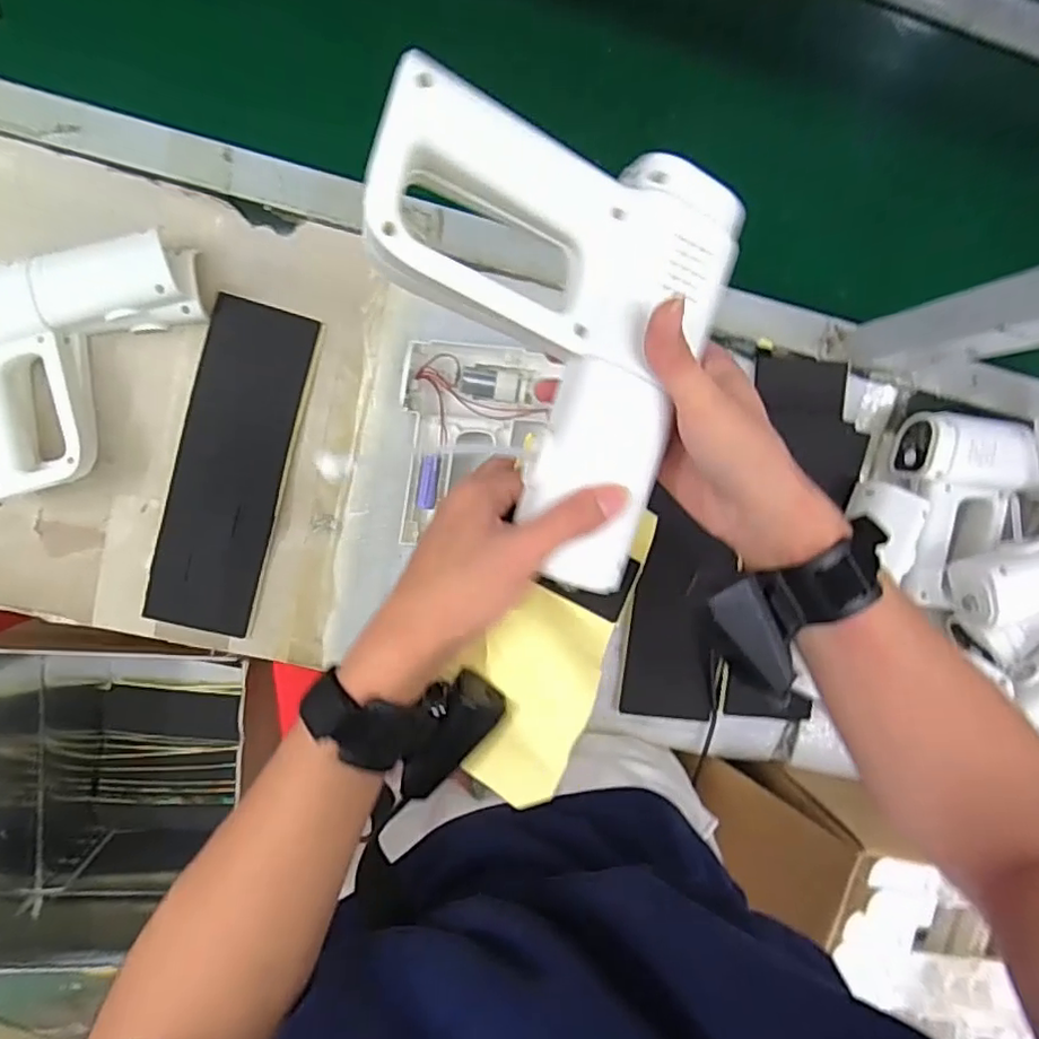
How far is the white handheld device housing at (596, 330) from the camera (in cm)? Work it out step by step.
Edge pixels: (693, 164), (545, 575)
Real size: about 20.8 cm
Apparent size = sqrt((693 - 545)^2 + (575 - 164)^2) = 437 px
Focal length: about 660 px
Distance = focal length * real size / apparent size = 660 * 20.8 / 437 = 31.4 cm
